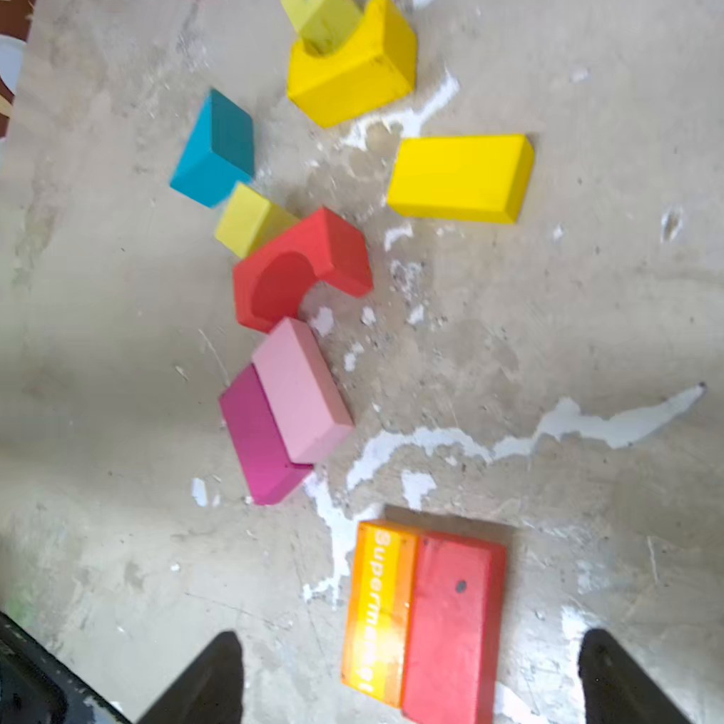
If the robot picked up the matte pink brick seen at (312, 415), it would carry it to the yellow brick seen at (459, 177) by moving it to the right in the frame.
In this shot, the vertical image direction of the yellow brick seen at (459, 177) with respect to the orange block seen at (388, 543) is up.
Vertical direction in the photo, the matte pink brick seen at (312, 415) to the orange block seen at (388, 543): down.
